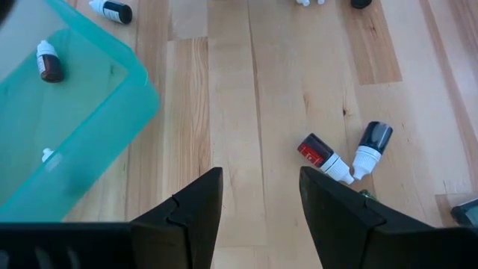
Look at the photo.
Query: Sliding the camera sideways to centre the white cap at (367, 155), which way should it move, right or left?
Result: right
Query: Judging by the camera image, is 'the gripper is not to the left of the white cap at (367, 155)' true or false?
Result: false
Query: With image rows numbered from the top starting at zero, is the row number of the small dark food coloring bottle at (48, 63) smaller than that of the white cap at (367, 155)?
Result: yes
